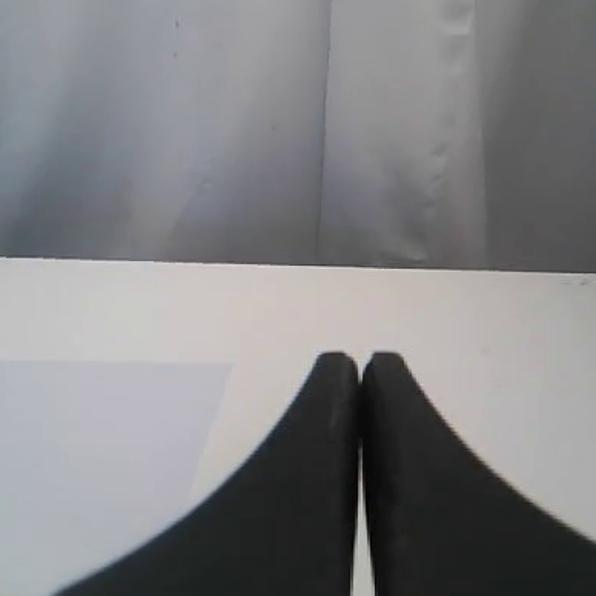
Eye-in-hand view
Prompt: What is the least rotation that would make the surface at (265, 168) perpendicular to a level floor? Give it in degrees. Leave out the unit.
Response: 5

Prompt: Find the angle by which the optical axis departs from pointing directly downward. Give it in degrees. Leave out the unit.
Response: 58

